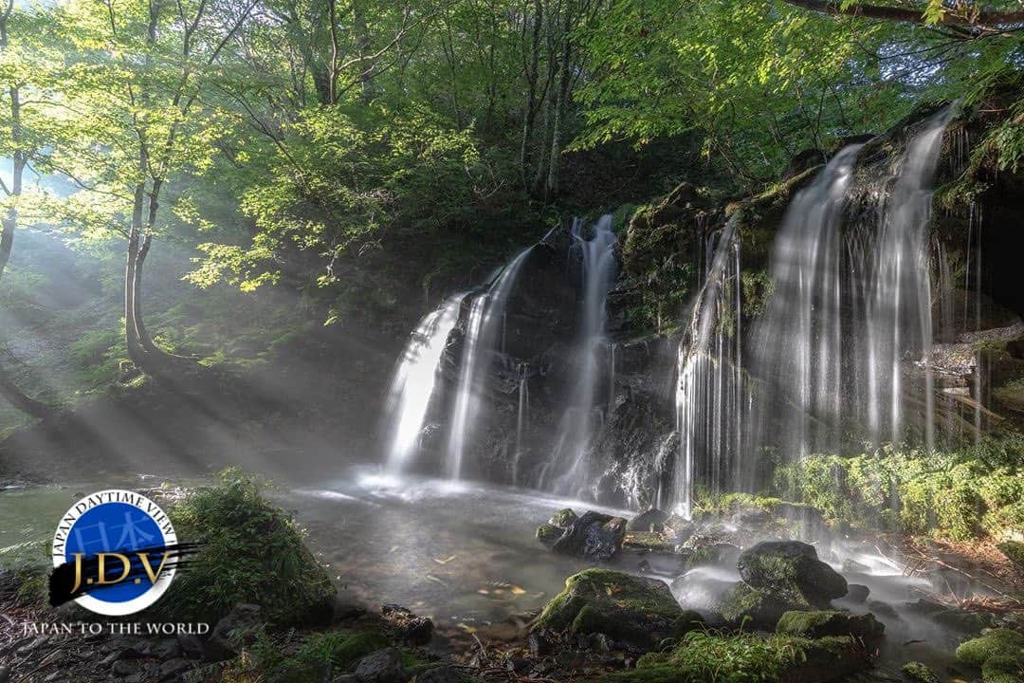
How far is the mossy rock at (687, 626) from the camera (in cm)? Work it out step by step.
Edges: (671, 636), (706, 622)
Actual size ≈ 33.9 cm
Apparent size = √((706 - 671)² + (636 - 622)²) = 38 px
Focal length ≈ 510 px
Distance from the camera = focal length × actual size / apparent size = 510 × 33.9 / 38 = 455.0 cm
